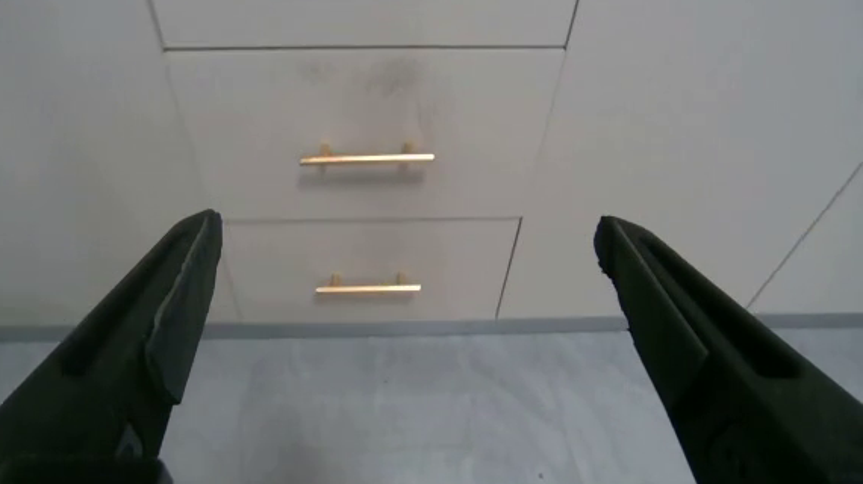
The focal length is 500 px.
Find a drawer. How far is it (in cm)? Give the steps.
Position in the image: (224, 6)
Endpoints: (155, 8), (573, 8)
Apparent size = 573 - 155 = 418 px
Physical size ≈ 38.6 cm
Distance from the camera = focal length * physical size / apparent size = 500 * 38.6 / 418 = 46.2 cm
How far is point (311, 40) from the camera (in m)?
0.471
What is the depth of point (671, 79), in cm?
50.7
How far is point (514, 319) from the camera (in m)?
0.769
